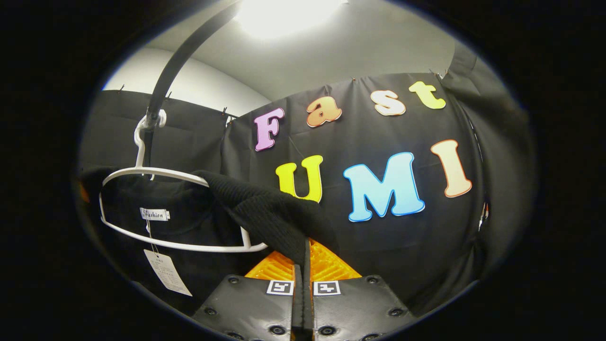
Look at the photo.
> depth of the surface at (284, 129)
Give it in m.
About 0.963 m.
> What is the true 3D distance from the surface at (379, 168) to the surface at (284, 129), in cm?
approx 65.5 cm
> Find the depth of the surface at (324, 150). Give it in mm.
About 791 mm.
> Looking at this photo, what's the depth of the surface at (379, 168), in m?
Estimated at 0.632 m.
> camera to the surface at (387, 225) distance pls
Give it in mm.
It's roughly 546 mm from the lens.
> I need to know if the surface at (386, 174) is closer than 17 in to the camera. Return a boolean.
False
